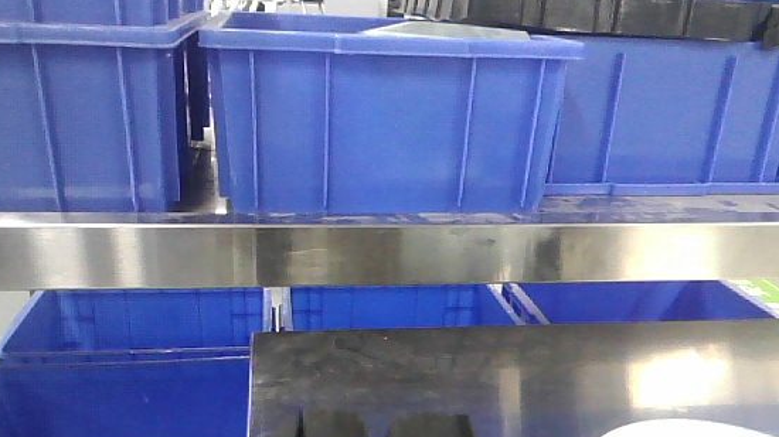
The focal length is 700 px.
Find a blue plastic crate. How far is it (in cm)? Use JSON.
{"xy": [342, 120], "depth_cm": 63.9}
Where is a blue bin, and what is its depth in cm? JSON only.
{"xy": [663, 116], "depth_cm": 78.5}
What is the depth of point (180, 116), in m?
0.671
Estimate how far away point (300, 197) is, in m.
0.661
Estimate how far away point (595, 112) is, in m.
0.772
